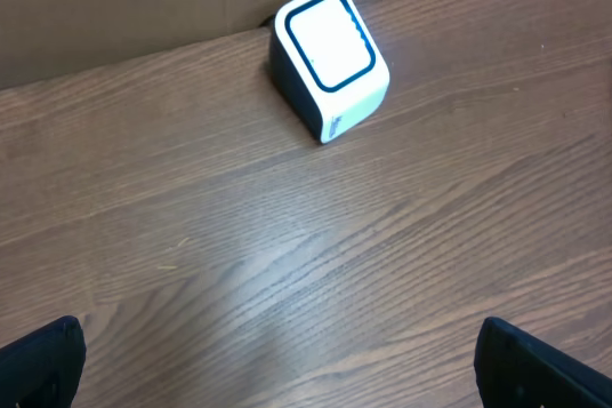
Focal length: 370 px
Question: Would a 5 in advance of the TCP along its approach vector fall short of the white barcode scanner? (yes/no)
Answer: yes

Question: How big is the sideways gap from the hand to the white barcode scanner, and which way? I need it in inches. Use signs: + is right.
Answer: 2.1

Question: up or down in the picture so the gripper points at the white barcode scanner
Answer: up

